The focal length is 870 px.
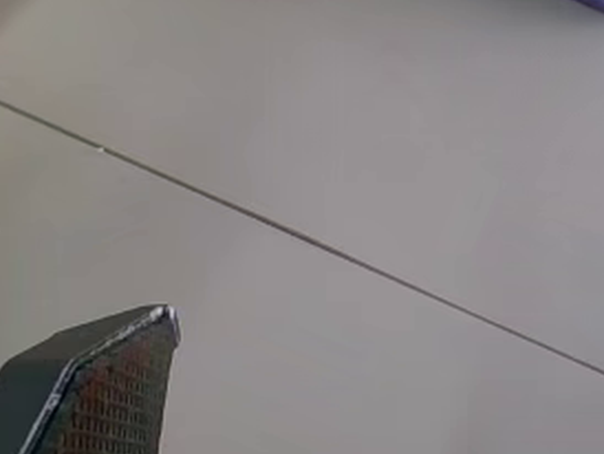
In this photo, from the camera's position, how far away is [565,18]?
17.96 inches

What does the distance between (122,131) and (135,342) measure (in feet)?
0.800

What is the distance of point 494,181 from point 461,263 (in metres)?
0.053

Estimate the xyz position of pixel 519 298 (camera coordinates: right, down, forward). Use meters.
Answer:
(0.080, 0.026, 0.316)

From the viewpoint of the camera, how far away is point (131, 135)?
12.70 inches

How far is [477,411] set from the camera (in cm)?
27.6

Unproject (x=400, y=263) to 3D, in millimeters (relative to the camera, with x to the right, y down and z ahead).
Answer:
(36, 13, 312)

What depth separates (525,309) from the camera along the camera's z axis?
313mm

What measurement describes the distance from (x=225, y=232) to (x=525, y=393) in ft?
0.378

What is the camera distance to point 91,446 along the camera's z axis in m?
0.075

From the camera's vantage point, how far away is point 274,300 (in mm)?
287

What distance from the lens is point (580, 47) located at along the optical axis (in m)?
0.442

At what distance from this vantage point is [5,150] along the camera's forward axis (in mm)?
304

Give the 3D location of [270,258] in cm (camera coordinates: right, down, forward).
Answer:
(-1.1, 1.1, 29.8)

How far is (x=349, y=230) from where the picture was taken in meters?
0.317

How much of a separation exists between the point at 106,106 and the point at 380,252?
0.114 meters
